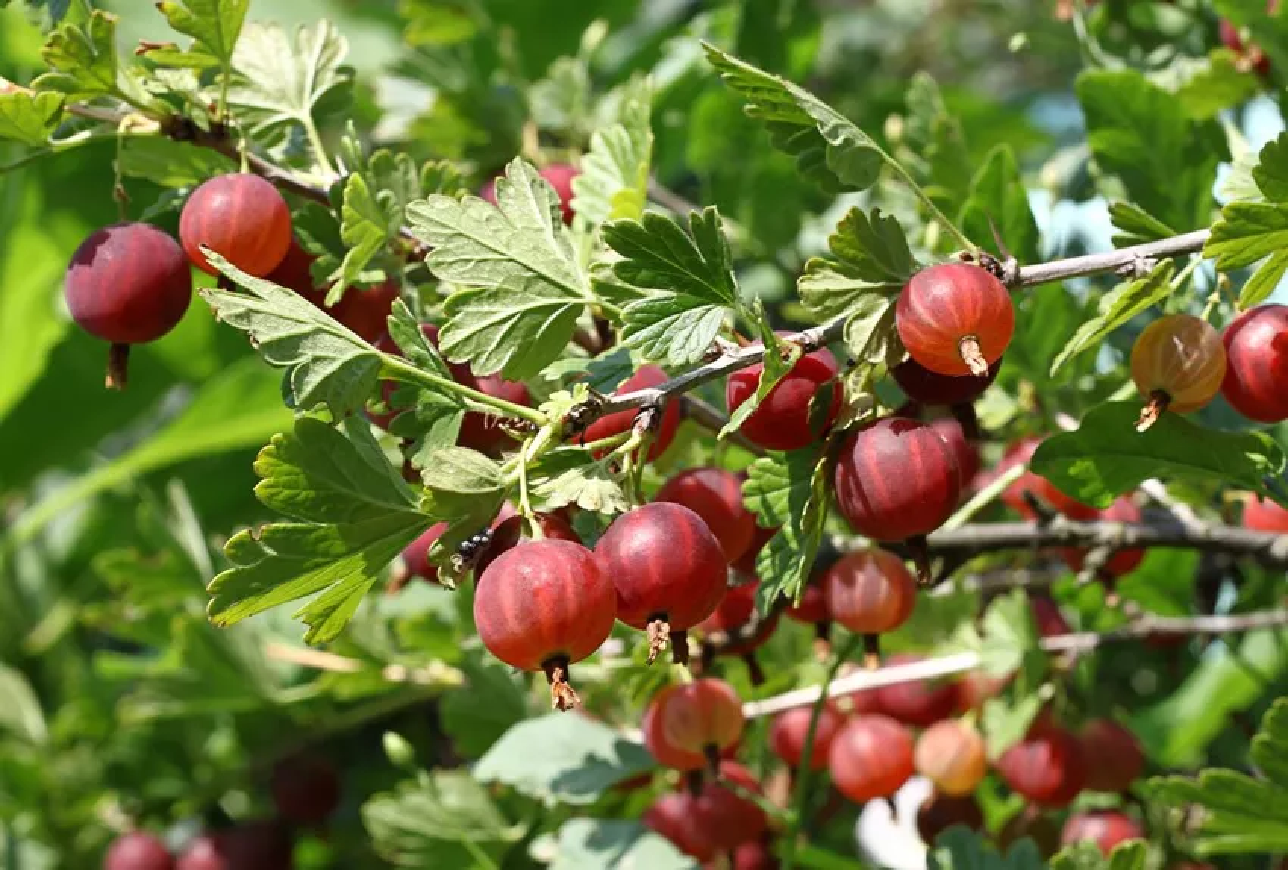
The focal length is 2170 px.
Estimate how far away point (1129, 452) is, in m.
0.344
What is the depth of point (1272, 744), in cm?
37.2
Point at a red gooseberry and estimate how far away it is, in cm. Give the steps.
Location: (544, 610)
Opposite edges: (534, 541), (559, 708)
Span in the image = √((559 - 534)² + (708 - 541)²) = 169 px
Real span ≈ 2.3 cm
Depth = focal length × real span / span in the image = 2170 × 2.3 / 169 = 29.5 cm
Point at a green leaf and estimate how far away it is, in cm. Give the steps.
Location: (332, 532)
Opposite edges: (223, 626), (375, 441)
Span in the image = √((375 - 223)² + (626 - 441)²) = 239 px
Real span ≈ 3.4 cm
Depth = focal length × real span / span in the image = 2170 × 3.4 / 239 = 30.9 cm
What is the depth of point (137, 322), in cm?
33.9
